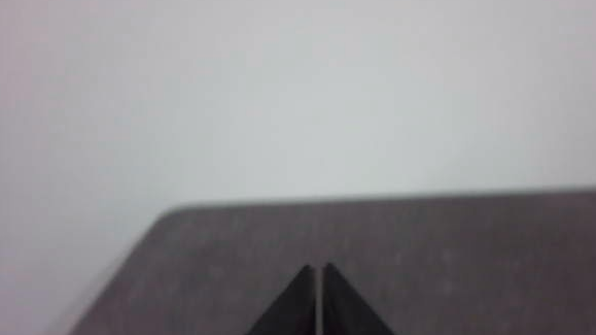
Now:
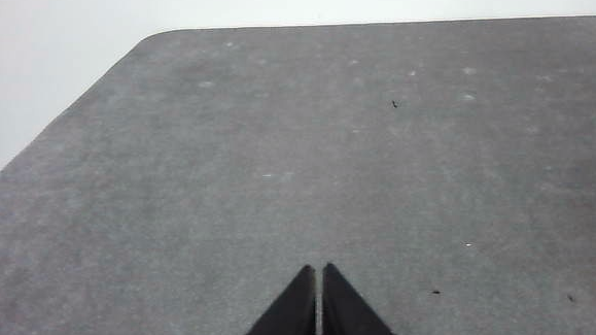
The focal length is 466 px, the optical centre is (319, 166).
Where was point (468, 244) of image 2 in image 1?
out of view
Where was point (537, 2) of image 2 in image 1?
[506, 177]
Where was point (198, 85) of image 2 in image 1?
[208, 273]
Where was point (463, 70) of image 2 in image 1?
[443, 255]
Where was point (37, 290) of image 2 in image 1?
out of view
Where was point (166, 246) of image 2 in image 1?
out of view
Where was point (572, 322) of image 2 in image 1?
out of view
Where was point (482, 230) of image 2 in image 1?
out of view
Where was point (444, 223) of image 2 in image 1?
out of view
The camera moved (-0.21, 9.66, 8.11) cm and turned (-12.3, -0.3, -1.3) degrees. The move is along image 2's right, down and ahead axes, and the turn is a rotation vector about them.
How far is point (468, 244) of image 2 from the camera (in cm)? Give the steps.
Same point in image 1: out of view, so can't triangulate
Depth by eye ≈ 29.8 cm
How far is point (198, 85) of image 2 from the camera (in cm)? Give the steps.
Same point in image 1: (208, 273)
Lens distortion: small
With the camera's turn undone = (208, 273) rotated by (12.3, 0.3, 1.3) degrees = (212, 169)
Parallax in y = 169 - 85 = 84 px
Pixels from centre = 169 - 166 = 3 px
Depth = (focal length · move down - pixels from centre · move ahead) / parallax = (466 · 9.66 - 3 · 8.11) / 84 = (4501.56 - 24.33) / 84 = 4477.23 / 84 = 53.3 cm
